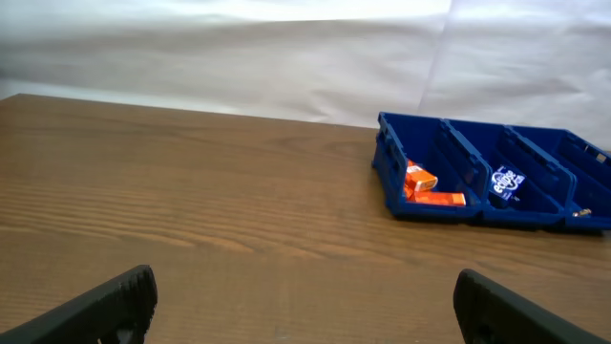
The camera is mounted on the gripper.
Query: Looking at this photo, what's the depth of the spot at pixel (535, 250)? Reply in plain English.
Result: From the lens, the spot at pixel (535, 250) is about 0.354 m away.
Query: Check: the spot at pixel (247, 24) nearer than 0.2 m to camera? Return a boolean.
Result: False
